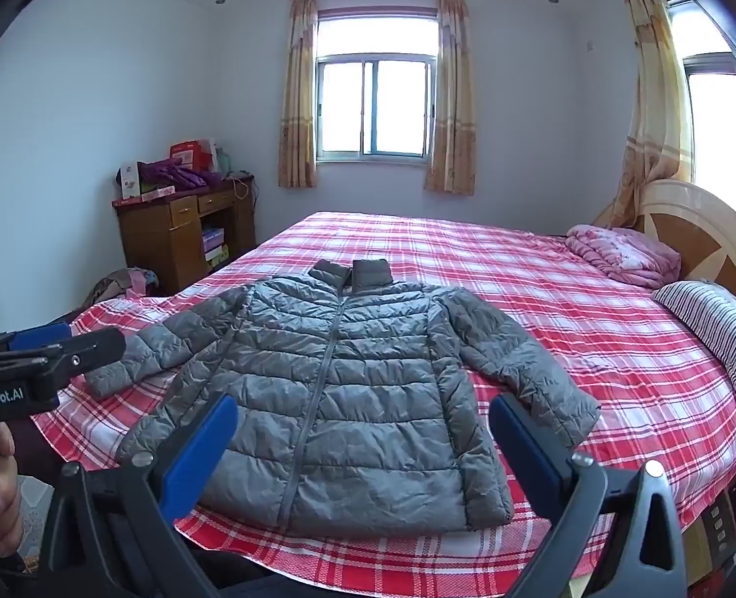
Query: Taking the spot at (411, 295) as the reference, how far behind it is the spot at (225, 160) in depth? [m] Round it. Digits only.
Result: 1.6
Query: The spot at (407, 225) vs the spot at (506, 202), which is nearer the lens?
Result: spot at (407, 225)
Query: Could you check if the spot at (489, 172) is closer to the camera than 1 m?
Result: No.
Query: Tell me the distance from the camera to the spot at (501, 148). [m] Round it. Digits only.
Result: 2.1
Query: The spot at (149, 209) is how far from the camera? [m] Round it. Digits only.
Result: 1.4
Query: Kindly provide the distance between the spot at (489, 172) and the spot at (407, 225). [m] Round it. Digits only.
Result: 1.3
Query: How much distance lies between the spot at (225, 160) and the spot at (501, 148), point to point? [m] Round it. Digits only.
Result: 2.4
